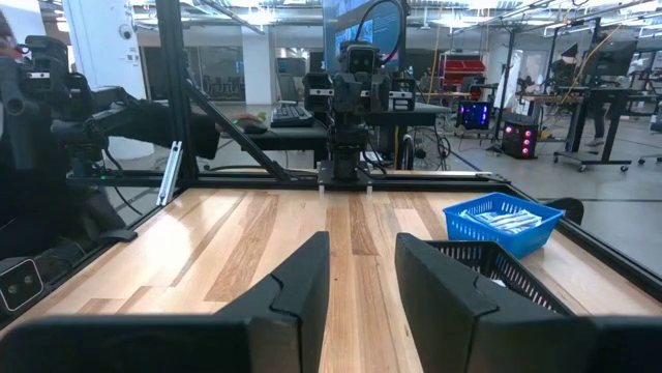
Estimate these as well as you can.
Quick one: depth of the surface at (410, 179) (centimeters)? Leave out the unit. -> 82
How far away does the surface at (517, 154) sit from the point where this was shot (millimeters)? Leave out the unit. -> 4004
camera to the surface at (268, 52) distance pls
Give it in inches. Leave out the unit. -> 156
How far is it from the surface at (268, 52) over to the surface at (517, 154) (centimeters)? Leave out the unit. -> 321
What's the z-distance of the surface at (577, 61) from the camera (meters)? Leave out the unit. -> 3.61
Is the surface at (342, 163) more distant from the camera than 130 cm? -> Nope
